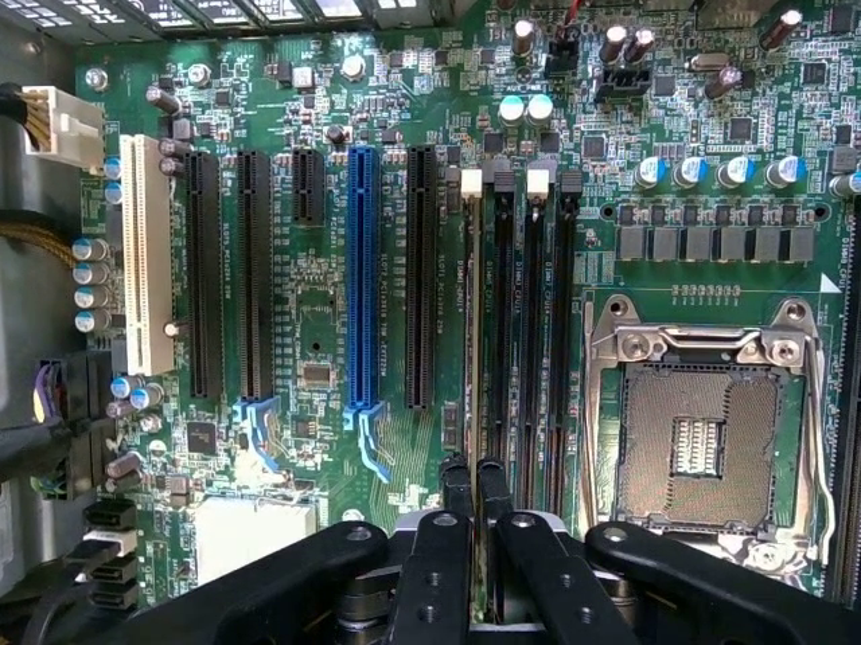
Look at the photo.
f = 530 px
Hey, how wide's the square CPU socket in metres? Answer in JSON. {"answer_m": 0.049}
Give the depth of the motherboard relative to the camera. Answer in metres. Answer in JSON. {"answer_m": 0.179}
